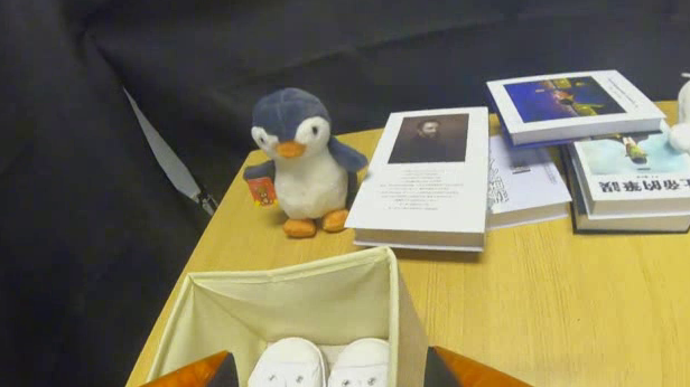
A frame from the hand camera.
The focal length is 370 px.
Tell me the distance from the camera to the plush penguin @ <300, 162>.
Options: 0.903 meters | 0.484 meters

0.484 meters

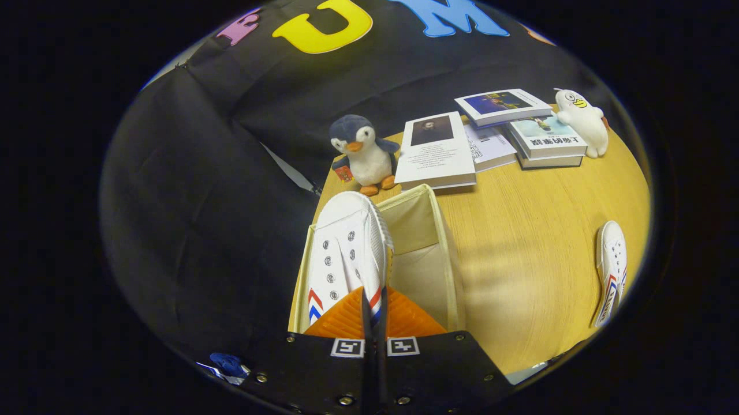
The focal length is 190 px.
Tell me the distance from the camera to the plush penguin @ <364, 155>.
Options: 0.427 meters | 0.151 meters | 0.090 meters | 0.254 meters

0.427 meters

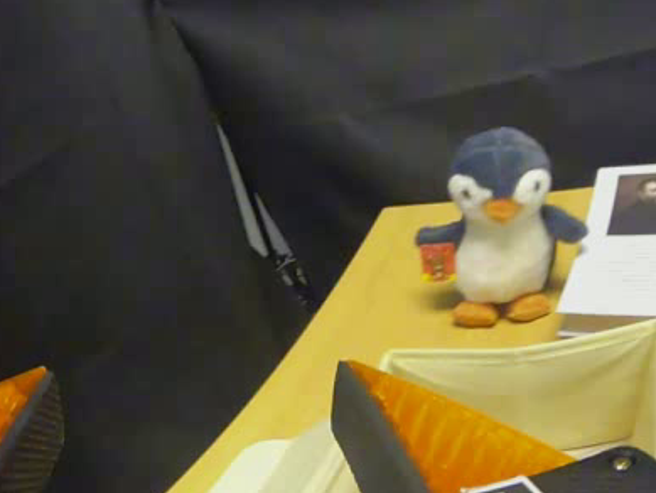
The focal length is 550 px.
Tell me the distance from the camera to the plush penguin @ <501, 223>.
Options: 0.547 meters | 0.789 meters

0.547 meters

